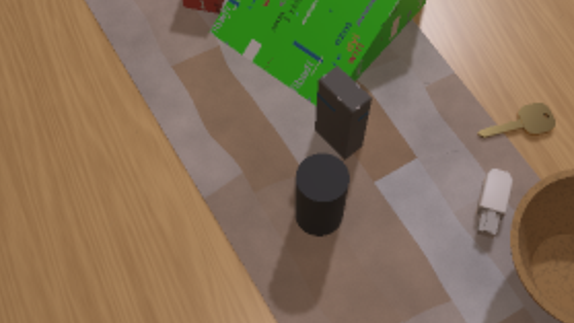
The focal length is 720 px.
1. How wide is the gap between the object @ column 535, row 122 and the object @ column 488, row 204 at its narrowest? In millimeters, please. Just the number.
28
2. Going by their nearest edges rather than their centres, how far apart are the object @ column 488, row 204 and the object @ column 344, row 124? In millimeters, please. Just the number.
85
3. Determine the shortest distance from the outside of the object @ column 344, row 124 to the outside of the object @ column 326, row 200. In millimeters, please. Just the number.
27
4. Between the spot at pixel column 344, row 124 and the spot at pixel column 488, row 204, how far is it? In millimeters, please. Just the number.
107
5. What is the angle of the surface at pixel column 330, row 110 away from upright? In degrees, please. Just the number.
0
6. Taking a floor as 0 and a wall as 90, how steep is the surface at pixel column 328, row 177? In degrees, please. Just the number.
0
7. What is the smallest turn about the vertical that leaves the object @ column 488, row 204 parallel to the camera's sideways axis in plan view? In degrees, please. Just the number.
72
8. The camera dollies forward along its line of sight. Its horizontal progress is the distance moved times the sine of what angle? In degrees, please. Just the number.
27
